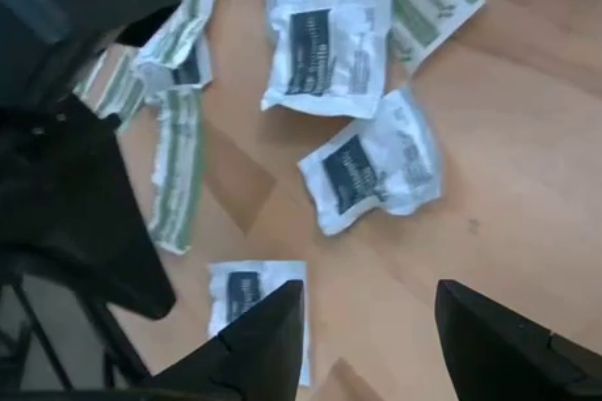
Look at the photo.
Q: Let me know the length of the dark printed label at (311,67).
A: 0.033m
